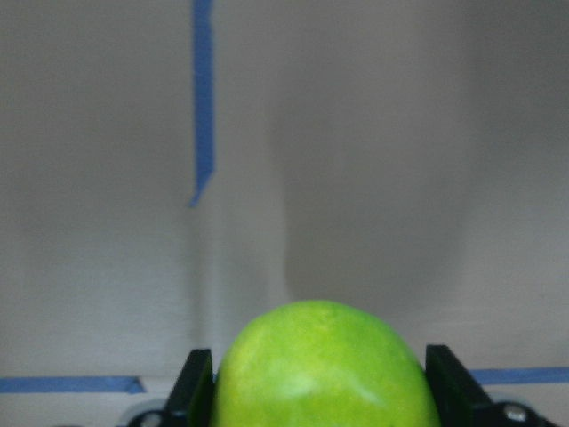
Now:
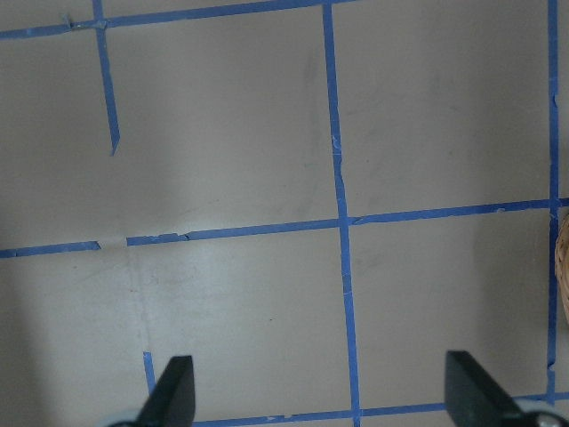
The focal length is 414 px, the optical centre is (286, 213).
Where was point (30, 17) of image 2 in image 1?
out of view
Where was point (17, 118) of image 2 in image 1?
out of view
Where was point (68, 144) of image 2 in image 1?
[95, 176]
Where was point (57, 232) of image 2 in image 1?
[59, 354]
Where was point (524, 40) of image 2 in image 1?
out of view
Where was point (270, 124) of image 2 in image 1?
[542, 168]
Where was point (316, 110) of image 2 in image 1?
out of view
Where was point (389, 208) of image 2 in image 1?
out of view
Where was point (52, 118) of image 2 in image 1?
[63, 116]
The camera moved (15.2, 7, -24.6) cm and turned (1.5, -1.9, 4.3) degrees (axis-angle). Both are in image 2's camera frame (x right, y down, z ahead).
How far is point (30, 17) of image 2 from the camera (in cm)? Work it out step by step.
Match in image 1: out of view, so can't triangulate
Depth by eye ≈ 43.6 cm
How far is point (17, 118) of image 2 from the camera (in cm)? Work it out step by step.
Match in image 1: out of view, so can't triangulate
Depth by eye ≈ 45.3 cm
